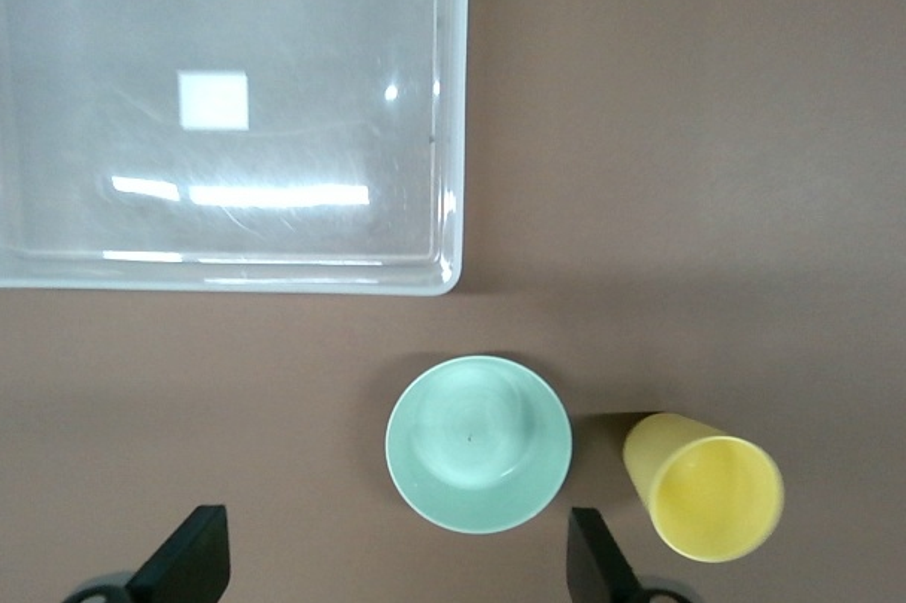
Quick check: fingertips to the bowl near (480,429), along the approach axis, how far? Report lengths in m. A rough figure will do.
About 0.24 m

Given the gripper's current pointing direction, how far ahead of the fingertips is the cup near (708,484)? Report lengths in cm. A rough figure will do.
About 22 cm

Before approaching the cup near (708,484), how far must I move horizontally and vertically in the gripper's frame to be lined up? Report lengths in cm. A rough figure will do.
Right 20 cm, down 7 cm

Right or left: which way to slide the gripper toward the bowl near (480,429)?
Right

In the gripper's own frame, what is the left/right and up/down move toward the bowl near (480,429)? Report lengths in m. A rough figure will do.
Right 0.04 m, down 0.03 m

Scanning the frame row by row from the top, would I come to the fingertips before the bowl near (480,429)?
No

